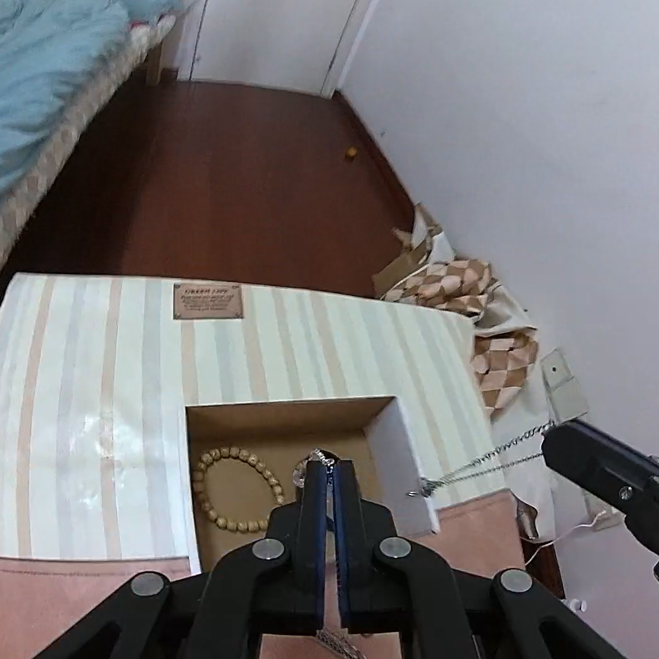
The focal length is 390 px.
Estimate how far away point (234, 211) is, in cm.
115.6
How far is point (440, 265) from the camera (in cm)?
87.7
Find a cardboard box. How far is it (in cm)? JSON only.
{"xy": [366, 430], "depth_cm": 36.7}
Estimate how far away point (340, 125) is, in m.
1.765
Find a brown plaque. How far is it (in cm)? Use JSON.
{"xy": [197, 301], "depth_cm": 39.1}
